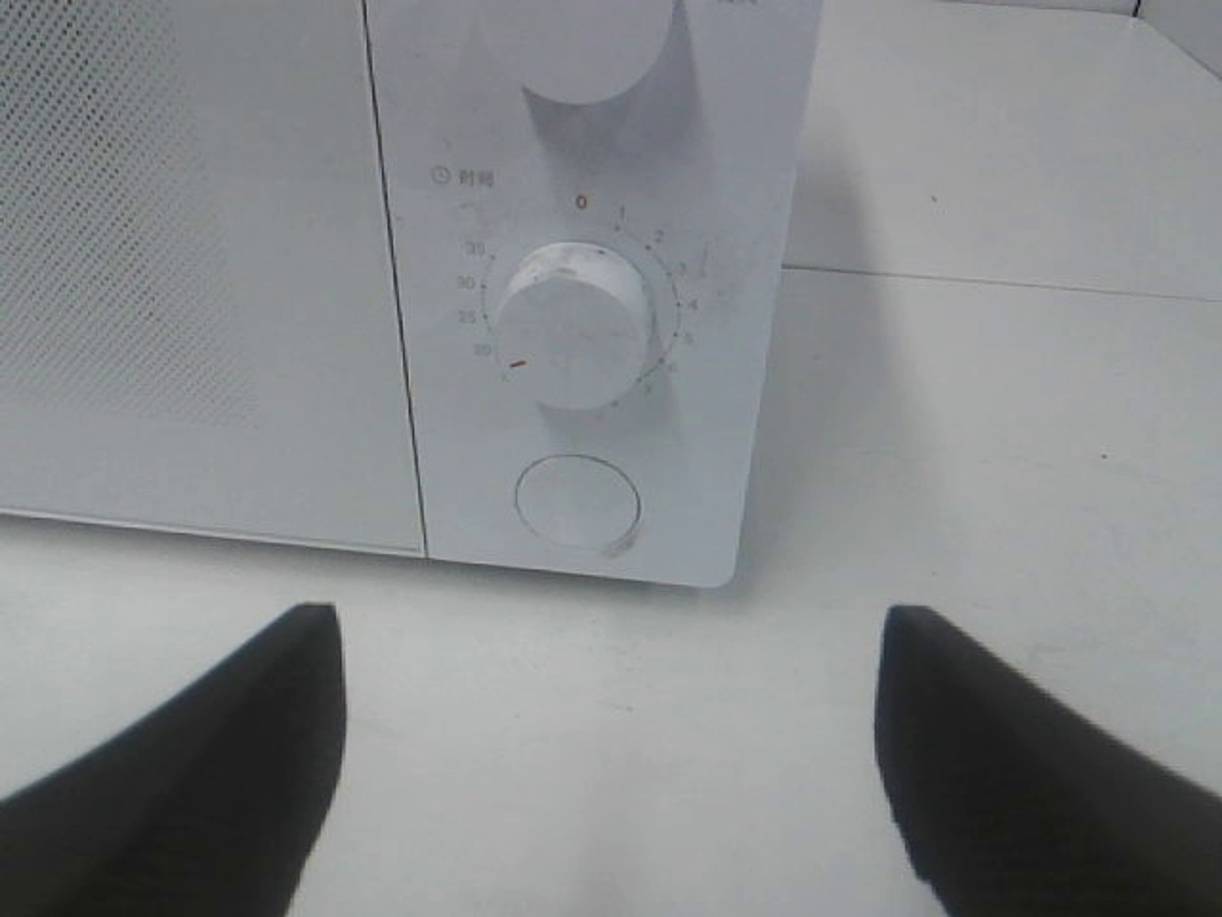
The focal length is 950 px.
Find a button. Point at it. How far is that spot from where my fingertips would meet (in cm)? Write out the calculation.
Where the fingertips would meet: at (613, 670), depth ≈ 12.0 cm
Button: at (579, 501), depth ≈ 27.0 cm
Ahead = object depth - fingertip depth = 27.0 - 12.0 = 15.0 cm
Right of the fingertips ≈ -0.9 cm
Down from the fingertips ≈ -0.9 cm
Distance = sqrt(ahead^2 + right^2 + down^2) = sqrt(15.0^2 + (-0.9)^2 + (-0.9)^2) = 15.1 cm
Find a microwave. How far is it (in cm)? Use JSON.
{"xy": [405, 277], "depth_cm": 23.6}
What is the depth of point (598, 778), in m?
0.251
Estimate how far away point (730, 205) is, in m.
0.214
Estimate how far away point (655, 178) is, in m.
0.212
